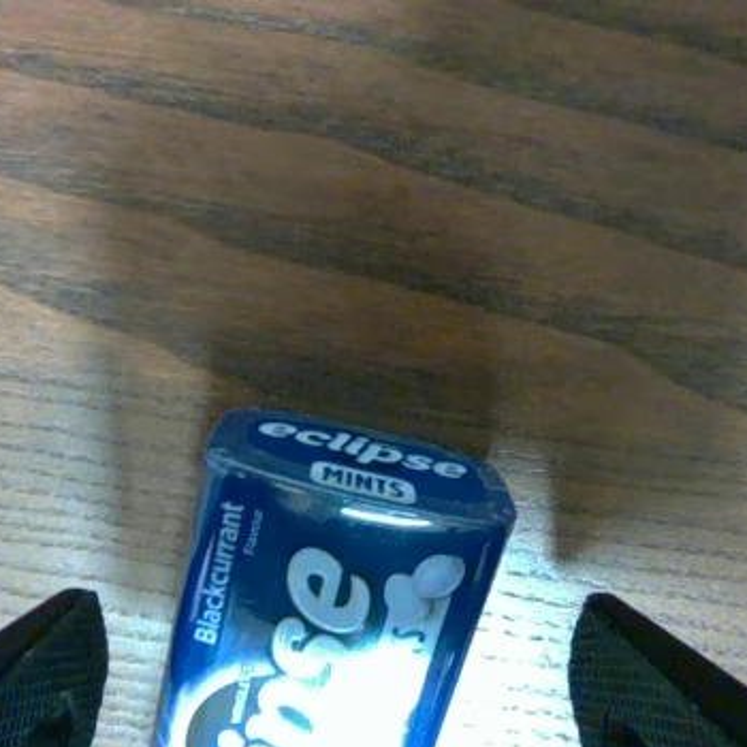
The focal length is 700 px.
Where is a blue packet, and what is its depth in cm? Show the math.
Position in the image: (353, 530)
Edges: (186, 583), (469, 636)
Span in pixels = √((469 − 186)² + (636 − 583)²) = 288 px
Real span ≈ 3.6 cm
Distance from the camera = focal length × real span / span in pixels = 700 × 3.6 / 288 = 8.8 cm
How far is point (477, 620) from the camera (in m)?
0.087
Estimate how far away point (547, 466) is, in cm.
10.3
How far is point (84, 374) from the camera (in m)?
0.104
